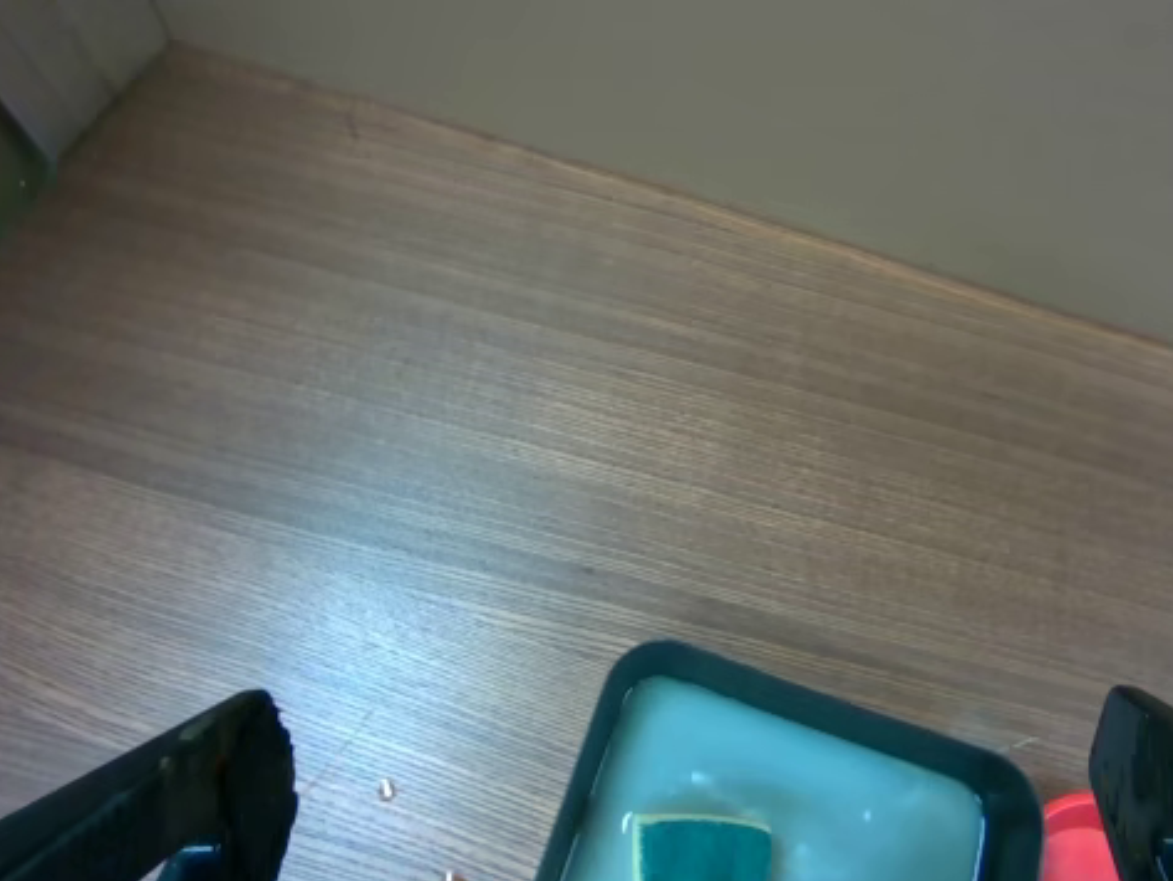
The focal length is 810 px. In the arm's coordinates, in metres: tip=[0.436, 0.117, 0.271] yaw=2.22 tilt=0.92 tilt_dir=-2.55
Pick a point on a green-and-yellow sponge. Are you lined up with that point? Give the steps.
Green-and-yellow sponge: at (700, 854)
Where the gripper would land if lowered straight down: (639, 816)
Gap right in the picture ≈ 0.025 m
Gap up in the picture ≈ -0.014 m
Picture right, in the arm's axes = (cos(yaw), sin(yaw)) = (cos(2.22), sin(2.22)) = (-0.605, 0.797)
Picture up, in the arm's axes = (-sin(yaw), cos(yaw)) = (-0.797, -0.605)
Move = gap right * picture right + gap up * picture up = 0.025 * (-0.605, 0.797) + (-0.014) * (-0.797, -0.605) = (-0.004, 0.028) m
Goal = tip + move = (0.436, 0.117) + (-0.004, 0.028) = (0.432, 0.145) m
Length of the move = sqrt((-0.004)^2 + 0.028^2) = 0.028 m
Lined up (within 0.02 m)? 0.028 >= 0.02, so no
